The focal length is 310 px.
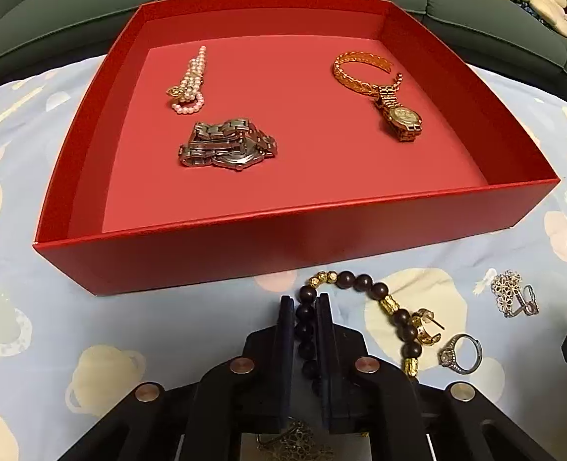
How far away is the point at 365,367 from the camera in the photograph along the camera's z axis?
2.95 inches

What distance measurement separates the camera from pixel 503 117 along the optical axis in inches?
5.77

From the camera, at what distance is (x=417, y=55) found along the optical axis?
8.54 inches

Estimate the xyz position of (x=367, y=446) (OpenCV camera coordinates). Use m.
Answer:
(0.032, 0.087, 0.098)

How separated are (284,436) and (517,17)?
1.235 m

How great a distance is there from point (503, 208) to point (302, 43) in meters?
0.223

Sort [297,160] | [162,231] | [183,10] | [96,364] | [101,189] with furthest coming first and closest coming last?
[183,10] > [297,160] > [101,189] > [96,364] > [162,231]

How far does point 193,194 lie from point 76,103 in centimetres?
15.5

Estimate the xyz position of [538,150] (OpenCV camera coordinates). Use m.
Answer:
(0.142, -0.046, 0.124)

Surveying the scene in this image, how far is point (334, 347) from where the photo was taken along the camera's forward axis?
0.088m

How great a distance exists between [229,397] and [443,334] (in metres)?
0.105

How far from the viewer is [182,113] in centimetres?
18.6

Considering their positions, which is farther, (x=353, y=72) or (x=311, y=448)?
(x=353, y=72)

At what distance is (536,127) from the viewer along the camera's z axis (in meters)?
0.226

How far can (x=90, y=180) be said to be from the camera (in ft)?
0.426

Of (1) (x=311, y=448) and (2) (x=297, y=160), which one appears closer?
(1) (x=311, y=448)

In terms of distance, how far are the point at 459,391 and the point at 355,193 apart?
0.384ft

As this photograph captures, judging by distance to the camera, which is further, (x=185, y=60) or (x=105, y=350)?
(x=185, y=60)

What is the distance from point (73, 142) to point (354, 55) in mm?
228

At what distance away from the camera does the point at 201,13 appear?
21.9 centimetres

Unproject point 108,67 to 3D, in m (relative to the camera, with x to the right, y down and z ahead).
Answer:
(-0.109, -0.098, 0.147)

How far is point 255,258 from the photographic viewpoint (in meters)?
0.117

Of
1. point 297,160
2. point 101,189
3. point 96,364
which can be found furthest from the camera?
point 297,160
